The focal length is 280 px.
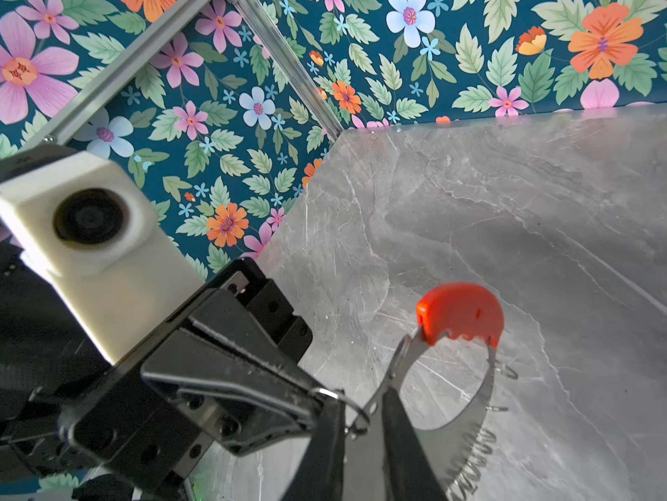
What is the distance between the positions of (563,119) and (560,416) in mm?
372

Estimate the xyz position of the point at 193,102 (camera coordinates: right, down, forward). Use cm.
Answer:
(-29.2, -29.4, 61.5)

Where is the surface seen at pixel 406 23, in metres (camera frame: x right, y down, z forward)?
(0.123, -0.355, 0.446)

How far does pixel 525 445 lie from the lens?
24.1 centimetres

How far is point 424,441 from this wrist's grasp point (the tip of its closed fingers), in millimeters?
27

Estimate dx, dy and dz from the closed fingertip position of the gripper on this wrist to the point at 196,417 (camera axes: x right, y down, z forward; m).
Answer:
(-0.067, 0.020, 0.035)

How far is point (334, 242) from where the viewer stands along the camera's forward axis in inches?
21.48

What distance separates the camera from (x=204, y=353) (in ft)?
0.401

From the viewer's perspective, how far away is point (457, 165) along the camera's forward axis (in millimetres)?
450

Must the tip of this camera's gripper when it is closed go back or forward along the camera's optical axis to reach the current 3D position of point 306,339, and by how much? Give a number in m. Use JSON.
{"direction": "forward", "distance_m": 0.094}

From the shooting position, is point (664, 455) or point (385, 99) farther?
point (385, 99)

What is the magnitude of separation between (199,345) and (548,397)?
29.6cm

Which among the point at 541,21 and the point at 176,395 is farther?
the point at 541,21

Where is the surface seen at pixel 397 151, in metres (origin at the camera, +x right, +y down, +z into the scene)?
(0.137, -0.194, 0.569)

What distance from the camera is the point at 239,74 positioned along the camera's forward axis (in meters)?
0.651

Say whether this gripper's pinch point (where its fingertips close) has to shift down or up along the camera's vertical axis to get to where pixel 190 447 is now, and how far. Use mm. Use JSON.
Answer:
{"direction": "down", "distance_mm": 41}

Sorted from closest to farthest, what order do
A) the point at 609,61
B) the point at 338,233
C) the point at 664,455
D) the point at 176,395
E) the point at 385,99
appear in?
the point at 176,395, the point at 664,455, the point at 609,61, the point at 338,233, the point at 385,99

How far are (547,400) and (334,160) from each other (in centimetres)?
61.0

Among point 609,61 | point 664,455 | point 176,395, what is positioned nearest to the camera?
point 176,395

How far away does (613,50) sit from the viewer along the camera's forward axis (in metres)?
0.306

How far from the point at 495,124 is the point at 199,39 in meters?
0.603

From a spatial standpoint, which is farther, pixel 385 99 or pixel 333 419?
pixel 385 99

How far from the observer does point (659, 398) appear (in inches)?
7.93

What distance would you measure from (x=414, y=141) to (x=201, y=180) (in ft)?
1.570

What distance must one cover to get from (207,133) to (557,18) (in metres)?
0.647

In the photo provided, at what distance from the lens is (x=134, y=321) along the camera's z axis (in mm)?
137

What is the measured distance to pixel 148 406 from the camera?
0.129m
